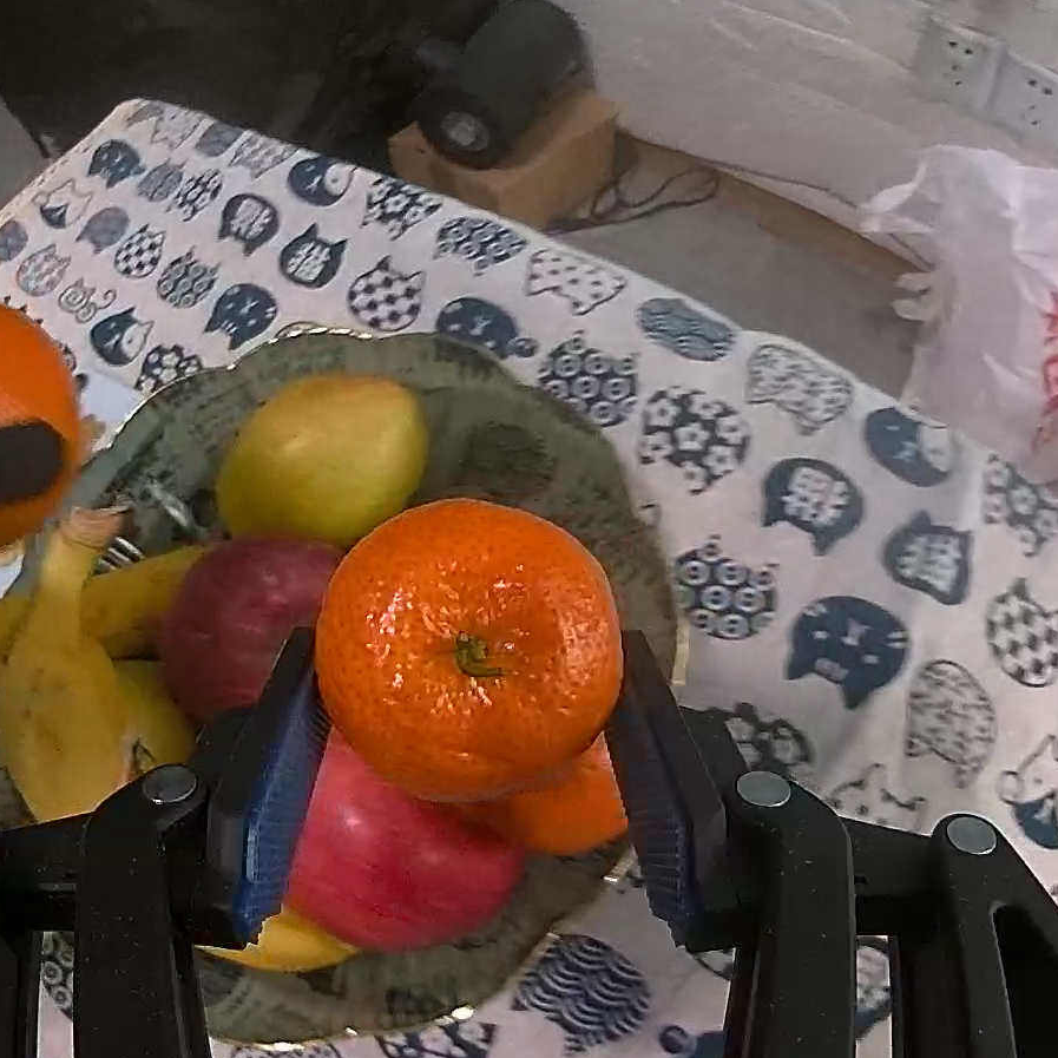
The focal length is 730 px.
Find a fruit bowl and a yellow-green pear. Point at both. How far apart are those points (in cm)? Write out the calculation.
Fruit bowl: pixel (592, 461), depth ≈ 22.7 cm
Yellow-green pear: pixel (321, 461), depth ≈ 23.8 cm
Difference across the image ≈ 8.8 cm
Depth difference = 23.8 − 22.7 = 1.1 cm
Straight-line distance = √(difference across the image² + depth difference²) = √(8.8² + 1.1²) = 8.9 cm
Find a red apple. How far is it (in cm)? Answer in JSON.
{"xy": [398, 856], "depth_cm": 15.8}
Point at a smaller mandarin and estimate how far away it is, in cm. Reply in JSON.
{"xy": [468, 644], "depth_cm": 9.3}
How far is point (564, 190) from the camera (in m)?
0.82
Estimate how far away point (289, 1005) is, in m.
0.19
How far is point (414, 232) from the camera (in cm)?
33.1
